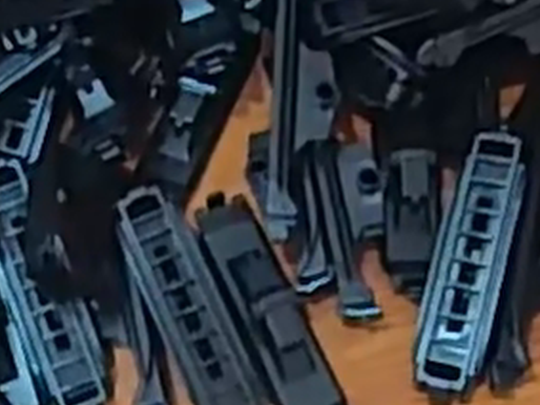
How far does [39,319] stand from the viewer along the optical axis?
332mm

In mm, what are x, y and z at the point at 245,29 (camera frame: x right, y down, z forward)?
(-8, -55, 379)

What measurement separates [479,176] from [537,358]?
0.179ft

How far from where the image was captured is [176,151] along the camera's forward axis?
1.203 feet

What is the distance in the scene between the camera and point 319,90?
34.9 centimetres

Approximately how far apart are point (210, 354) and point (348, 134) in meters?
0.091

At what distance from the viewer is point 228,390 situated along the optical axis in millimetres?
331

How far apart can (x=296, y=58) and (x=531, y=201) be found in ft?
0.260

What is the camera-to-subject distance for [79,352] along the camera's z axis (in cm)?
33.4

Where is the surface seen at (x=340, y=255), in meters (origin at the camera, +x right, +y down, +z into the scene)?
(0.020, 0.015, 0.346)

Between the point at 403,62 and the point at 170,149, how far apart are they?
75 mm

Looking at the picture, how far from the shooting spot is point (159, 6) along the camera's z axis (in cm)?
35.6

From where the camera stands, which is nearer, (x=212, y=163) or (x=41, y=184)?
(x=41, y=184)

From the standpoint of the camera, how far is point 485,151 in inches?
13.84

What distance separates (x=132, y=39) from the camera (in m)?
0.349

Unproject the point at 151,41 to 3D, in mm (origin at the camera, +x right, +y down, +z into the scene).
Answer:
(-35, -48, 353)

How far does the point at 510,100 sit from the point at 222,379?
0.134 meters

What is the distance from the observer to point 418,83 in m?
0.359

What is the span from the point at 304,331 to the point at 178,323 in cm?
3.6
